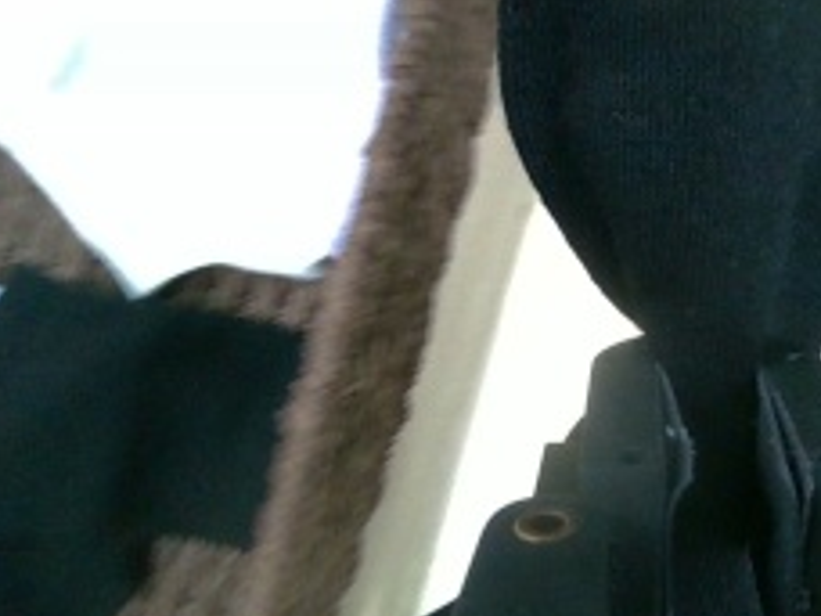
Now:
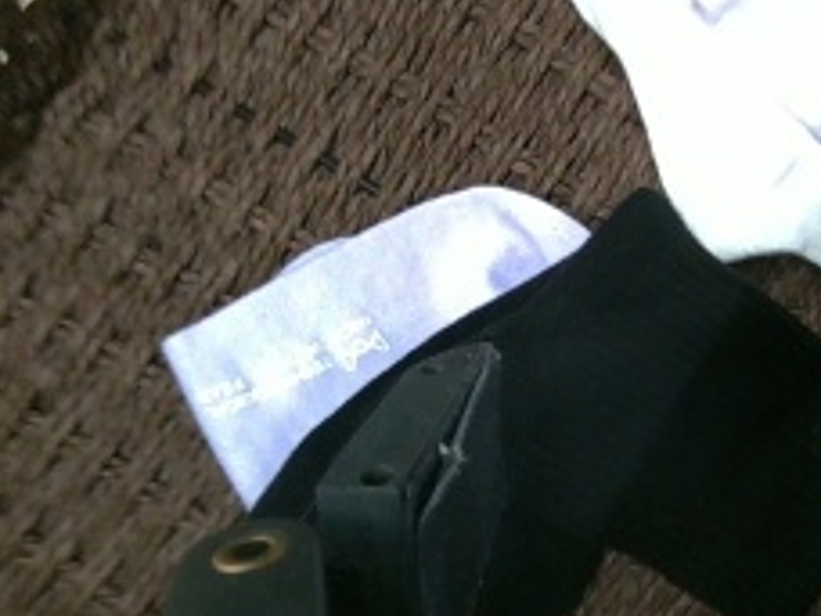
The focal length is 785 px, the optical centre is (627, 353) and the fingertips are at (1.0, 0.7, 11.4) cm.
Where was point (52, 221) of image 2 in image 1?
out of view
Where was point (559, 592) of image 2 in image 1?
[110, 586]
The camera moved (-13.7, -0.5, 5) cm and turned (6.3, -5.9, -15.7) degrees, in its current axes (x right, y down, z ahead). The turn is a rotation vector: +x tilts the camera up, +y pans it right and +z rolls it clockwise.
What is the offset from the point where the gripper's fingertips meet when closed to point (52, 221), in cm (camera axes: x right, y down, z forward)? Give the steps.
In image 1: out of view, so can't triangulate
Estimated depth ≈ 20.0 cm
Right of the camera ≈ -14.8 cm
Down from the camera ≈ -3.4 cm
From the fingertips = (right, down, depth) − fingertips = (-14.8, -3.4, 20.0) − (1.0, 0.7, 11.4) = (-15.8, -4.1, 8.6) cm
Between the fingers? no
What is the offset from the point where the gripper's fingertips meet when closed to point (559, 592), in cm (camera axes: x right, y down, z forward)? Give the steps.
In image 1: (110, 586)
Lens distortion: small
With the camera's turn undone = (110, 586) rotated by (-6.3, 5.9, 15.7) degrees = (153, 529)
Disparity in x = 153 − 559 = -406 px
Pixels from centre = 153 − 627 = -474 px
Depth = (focal length × move right − pixels from centre × move ahead) / disparity = (785 × (-13.7) − (-474) × 5) / (-406) = (-10754.5 − (-2370)) / (-406) = -8384.5 / (-406) = 20.7 cm
Right of the camera = (x − centre x) × depth / focal length = (559 − 627) × 20.7 / 785 = -1.8 cm
Down from the camera = (y − centre y) × depth / focal length = (592 − 353) × 20.7 / 785 = 6.3 cm
From the fingertips = (right, down, depth) − fingertips = (-1.8, 6.3, 20.7) − (1.0, 0.7, 11.4) = (-2.8, 5.6, 9.3) cm
Between the fingers? no
